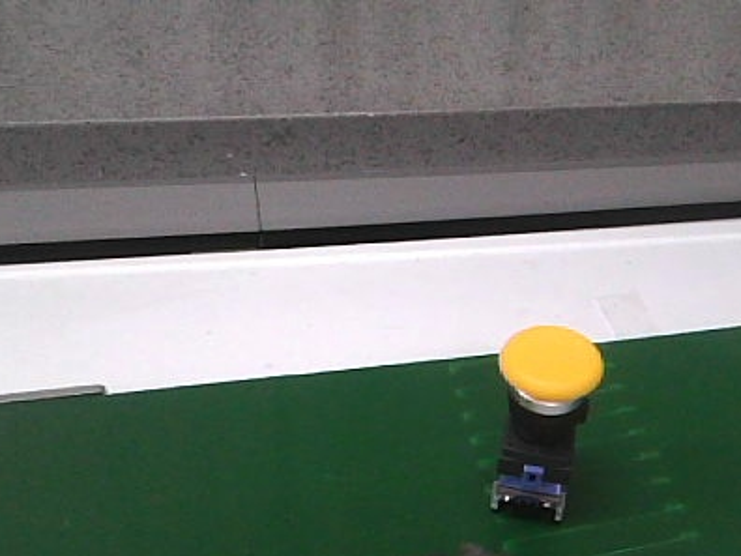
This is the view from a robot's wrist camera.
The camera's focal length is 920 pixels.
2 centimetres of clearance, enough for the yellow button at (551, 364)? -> No
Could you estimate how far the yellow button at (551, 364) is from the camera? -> 34.2 centimetres
